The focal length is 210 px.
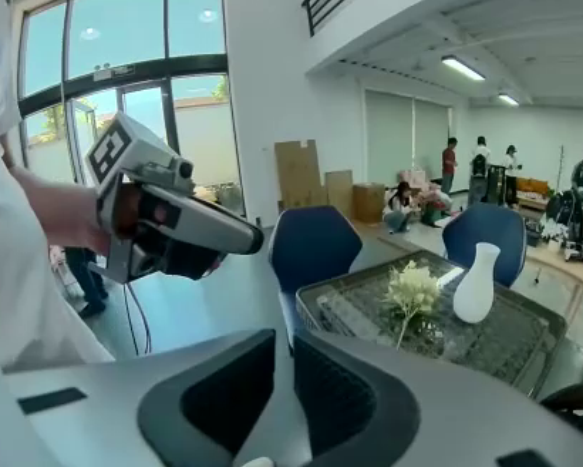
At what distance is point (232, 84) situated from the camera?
2.806m

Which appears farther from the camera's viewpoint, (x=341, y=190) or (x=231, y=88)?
(x=341, y=190)

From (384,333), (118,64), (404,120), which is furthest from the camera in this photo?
(404,120)

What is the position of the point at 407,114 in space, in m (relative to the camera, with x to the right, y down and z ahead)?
(2.646, -2.679, 4.174)

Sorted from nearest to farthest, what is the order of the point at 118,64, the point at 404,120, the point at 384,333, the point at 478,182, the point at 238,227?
the point at 238,227 → the point at 384,333 → the point at 118,64 → the point at 478,182 → the point at 404,120

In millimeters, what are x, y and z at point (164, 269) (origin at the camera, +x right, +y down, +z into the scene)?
(-135, 39, 206)

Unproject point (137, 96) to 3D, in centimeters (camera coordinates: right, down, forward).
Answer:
(-240.7, -214.4, 255.6)

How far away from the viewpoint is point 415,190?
3427 mm

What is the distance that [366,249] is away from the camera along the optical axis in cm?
264.1

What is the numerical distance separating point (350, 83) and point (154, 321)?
4577 millimetres

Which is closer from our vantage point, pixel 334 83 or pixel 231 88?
pixel 231 88

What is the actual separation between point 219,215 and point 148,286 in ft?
8.464

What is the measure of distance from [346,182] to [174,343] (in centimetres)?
361.3

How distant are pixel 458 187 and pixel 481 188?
191.5 cm

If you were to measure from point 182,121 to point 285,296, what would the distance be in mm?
3283

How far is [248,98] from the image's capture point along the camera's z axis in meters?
2.948

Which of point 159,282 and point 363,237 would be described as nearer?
point 159,282

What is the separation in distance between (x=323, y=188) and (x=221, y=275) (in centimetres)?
231.1

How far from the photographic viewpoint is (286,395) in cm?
106.1

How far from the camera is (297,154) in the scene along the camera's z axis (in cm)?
327.8

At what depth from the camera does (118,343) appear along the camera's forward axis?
4.339ft

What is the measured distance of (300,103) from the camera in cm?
321.5

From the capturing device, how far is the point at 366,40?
6.297 feet
